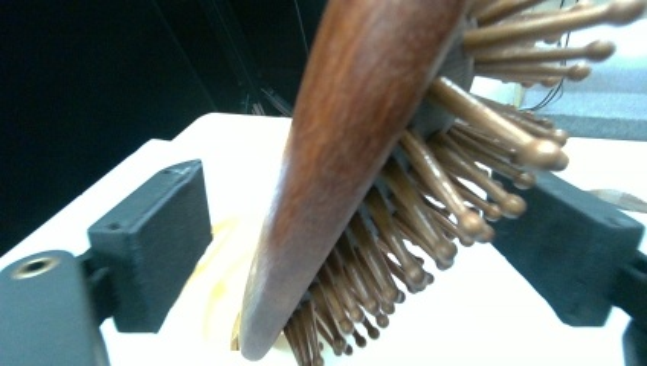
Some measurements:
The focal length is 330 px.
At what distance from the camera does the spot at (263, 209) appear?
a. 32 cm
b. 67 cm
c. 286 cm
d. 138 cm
a
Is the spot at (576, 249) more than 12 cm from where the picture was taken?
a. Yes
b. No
b
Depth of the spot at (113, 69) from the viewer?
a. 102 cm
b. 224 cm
a
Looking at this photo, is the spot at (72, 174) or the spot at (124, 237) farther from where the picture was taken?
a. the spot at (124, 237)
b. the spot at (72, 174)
b
